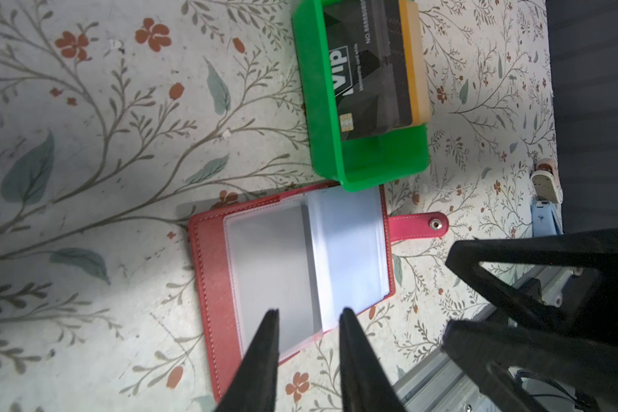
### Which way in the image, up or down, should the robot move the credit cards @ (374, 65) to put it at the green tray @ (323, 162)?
down

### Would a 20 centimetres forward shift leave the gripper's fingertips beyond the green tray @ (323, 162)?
yes

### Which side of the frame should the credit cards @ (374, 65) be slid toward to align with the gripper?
left

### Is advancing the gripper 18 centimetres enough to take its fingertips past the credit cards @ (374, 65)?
yes

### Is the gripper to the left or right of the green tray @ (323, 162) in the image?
left

